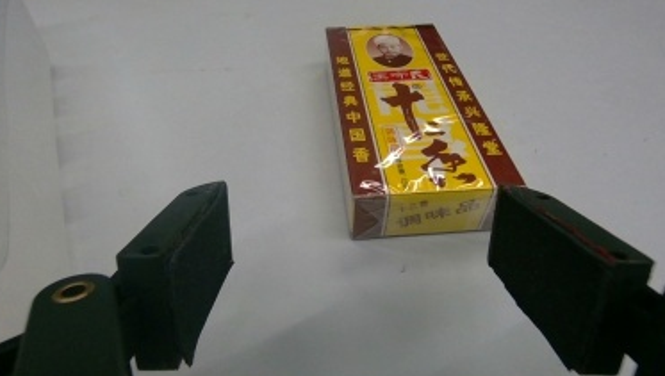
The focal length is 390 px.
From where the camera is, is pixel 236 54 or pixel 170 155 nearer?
pixel 170 155

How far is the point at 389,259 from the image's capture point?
13.6cm

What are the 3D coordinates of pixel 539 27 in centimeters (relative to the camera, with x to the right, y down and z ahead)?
(13.6, -10.6, 25.5)

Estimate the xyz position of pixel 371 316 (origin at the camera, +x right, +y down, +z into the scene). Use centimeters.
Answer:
(1.2, 4.0, 12.2)

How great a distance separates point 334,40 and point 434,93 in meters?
0.06

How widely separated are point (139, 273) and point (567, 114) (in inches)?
7.98

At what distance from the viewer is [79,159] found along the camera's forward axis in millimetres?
167

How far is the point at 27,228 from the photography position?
0.11m

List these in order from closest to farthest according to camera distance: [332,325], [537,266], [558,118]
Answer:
[537,266]
[332,325]
[558,118]

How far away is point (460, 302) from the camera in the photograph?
12.6 centimetres

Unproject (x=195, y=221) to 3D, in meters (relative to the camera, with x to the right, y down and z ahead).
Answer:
(-0.027, 0.007, 0.076)

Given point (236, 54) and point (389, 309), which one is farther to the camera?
point (236, 54)

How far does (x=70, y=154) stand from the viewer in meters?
0.17

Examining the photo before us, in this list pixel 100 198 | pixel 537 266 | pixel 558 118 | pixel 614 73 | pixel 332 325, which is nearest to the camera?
pixel 537 266

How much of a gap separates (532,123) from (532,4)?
0.15m

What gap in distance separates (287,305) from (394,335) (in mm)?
35

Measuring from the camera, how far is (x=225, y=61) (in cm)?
22.3

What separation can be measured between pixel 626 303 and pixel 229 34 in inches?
9.60

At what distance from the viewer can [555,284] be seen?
76 millimetres

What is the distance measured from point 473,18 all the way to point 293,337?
0.24 meters

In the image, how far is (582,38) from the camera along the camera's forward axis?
0.24 m

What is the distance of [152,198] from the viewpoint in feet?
0.50
